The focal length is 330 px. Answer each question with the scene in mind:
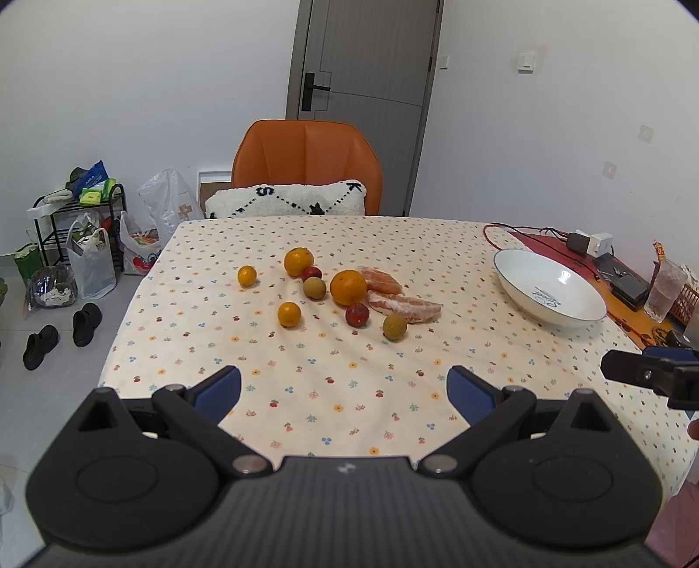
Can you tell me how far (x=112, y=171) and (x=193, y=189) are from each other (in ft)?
1.866

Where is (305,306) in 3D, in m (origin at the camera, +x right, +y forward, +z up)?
(-0.045, 0.365, -0.016)

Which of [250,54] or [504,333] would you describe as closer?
[504,333]

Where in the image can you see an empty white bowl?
(568, 310)

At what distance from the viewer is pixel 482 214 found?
1485mm

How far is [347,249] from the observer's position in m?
0.510

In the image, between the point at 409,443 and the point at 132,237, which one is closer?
the point at 409,443

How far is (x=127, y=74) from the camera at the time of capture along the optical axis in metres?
1.220

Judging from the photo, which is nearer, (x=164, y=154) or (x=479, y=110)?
(x=479, y=110)

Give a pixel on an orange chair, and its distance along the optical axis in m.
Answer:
[305,161], 0.995 m

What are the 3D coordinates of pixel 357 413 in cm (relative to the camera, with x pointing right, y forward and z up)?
(0.9, 25.3, -9.9)

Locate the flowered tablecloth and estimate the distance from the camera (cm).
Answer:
(349, 393), 27.1 cm

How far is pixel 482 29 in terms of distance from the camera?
1.179m

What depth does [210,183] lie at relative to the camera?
1705 mm

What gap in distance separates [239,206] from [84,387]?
99.8cm

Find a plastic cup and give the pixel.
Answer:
(664,290)

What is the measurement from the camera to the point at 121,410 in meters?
0.069

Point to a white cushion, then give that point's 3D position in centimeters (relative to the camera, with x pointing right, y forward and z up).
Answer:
(286,199), at (-16.5, 87.3, 25.9)

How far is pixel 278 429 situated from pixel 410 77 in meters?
2.109

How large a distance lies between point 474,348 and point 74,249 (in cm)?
192.5

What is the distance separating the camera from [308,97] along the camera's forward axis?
5.362 feet

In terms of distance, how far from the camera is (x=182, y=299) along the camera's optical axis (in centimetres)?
34.9
